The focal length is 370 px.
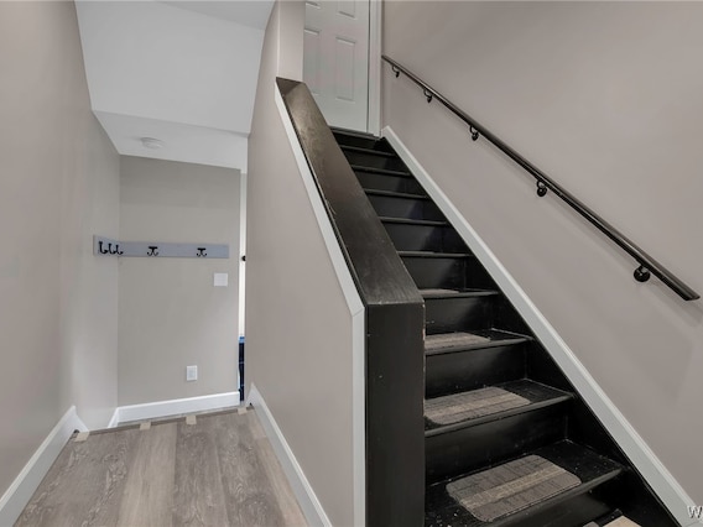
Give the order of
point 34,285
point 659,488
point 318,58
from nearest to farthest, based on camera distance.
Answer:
point 659,488
point 34,285
point 318,58

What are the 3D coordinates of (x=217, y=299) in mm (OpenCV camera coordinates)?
(-1305, 357, 3661)

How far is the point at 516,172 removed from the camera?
1822 millimetres

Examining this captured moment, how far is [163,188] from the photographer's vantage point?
135 inches

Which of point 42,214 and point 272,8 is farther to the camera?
point 272,8

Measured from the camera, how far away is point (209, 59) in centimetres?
236

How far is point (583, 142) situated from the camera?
152 centimetres

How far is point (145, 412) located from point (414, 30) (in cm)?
389

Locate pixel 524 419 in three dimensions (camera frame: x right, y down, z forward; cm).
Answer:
(68, 62, 143)

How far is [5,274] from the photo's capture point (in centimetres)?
128

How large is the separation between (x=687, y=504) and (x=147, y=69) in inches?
129

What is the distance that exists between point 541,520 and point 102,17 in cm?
308

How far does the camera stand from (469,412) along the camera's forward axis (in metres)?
1.34

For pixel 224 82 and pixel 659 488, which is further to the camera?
pixel 224 82

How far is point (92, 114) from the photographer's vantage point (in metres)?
2.37

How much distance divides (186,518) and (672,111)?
221cm

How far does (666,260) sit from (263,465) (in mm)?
1785

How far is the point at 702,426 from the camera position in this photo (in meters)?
1.16

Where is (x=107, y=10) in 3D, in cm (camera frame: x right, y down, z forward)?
(-133, -138, 206)

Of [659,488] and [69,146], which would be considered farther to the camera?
[69,146]

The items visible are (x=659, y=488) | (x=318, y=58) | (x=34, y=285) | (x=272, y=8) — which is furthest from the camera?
(x=318, y=58)

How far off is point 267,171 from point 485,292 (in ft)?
4.39

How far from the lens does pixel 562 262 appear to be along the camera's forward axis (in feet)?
5.25
